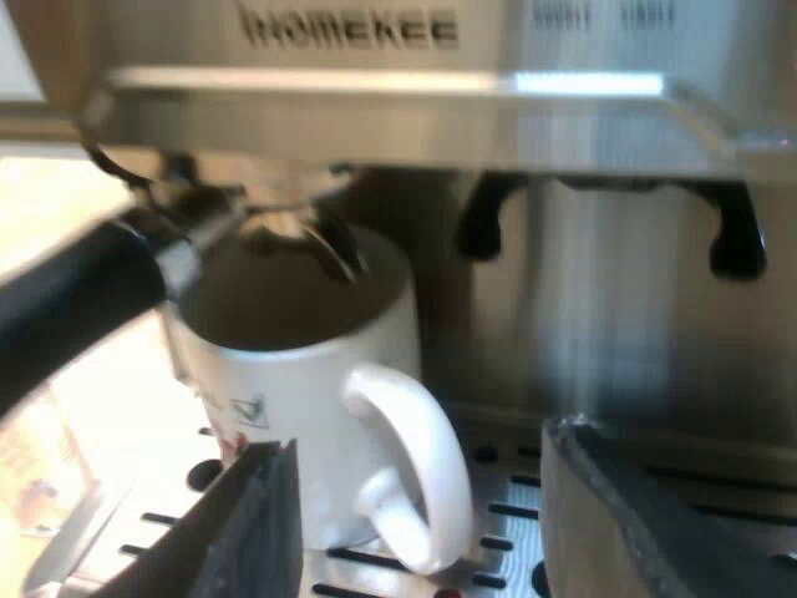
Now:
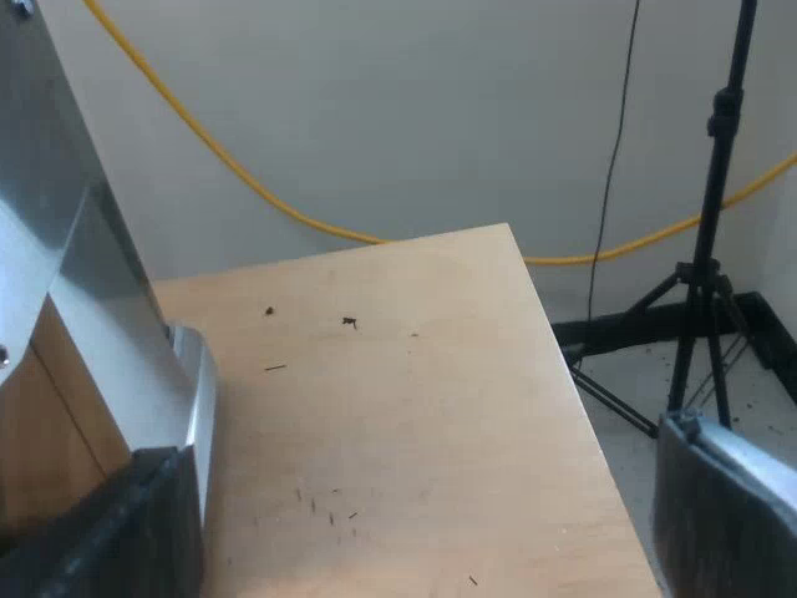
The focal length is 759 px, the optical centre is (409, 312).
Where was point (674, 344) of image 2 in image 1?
out of view
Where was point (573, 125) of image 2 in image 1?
out of view
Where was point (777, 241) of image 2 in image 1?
out of view
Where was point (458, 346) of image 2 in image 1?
out of view
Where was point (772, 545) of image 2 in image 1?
on the gripper
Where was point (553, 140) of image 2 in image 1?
out of view
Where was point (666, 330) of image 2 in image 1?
out of view
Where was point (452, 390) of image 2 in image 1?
out of view
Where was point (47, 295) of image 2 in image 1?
out of view
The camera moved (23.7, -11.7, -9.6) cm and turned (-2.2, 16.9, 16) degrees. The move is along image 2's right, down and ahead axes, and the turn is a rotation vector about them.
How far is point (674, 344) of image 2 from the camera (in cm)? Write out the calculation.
Same point in image 1: out of view, so can't triangulate
Estimated depth ≈ 164.8 cm
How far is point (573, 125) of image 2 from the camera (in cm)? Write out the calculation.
Same point in image 1: out of view, so can't triangulate
Estimated depth ≈ 118.8 cm
